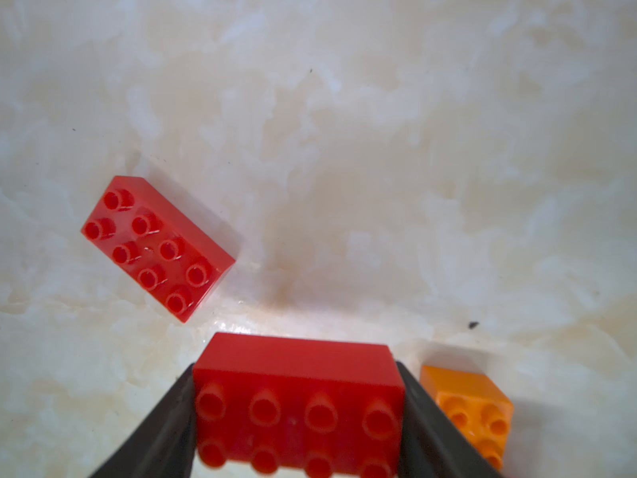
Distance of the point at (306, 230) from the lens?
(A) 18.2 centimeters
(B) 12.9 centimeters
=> (B) 12.9 centimeters
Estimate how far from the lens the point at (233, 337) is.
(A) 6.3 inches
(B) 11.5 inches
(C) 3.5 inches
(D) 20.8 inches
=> (C) 3.5 inches
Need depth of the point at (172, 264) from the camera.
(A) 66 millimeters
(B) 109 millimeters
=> (B) 109 millimeters
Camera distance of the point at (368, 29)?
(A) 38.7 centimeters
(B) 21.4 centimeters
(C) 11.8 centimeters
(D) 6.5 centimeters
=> (C) 11.8 centimeters
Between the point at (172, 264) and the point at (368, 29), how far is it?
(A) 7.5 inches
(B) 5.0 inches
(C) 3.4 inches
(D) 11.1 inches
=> (B) 5.0 inches
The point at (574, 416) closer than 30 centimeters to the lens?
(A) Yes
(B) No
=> (A) Yes
